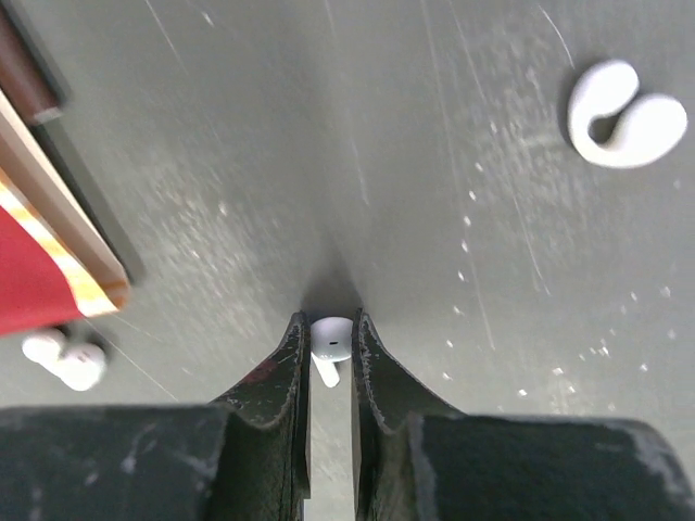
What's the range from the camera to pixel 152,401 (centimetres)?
17.6 cm

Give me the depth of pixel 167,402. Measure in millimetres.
176 mm

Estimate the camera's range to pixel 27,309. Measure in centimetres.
14.4 cm

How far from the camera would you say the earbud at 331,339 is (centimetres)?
11.7 cm

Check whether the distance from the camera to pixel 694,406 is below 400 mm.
yep

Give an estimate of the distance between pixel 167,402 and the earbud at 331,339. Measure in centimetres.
9.9 cm

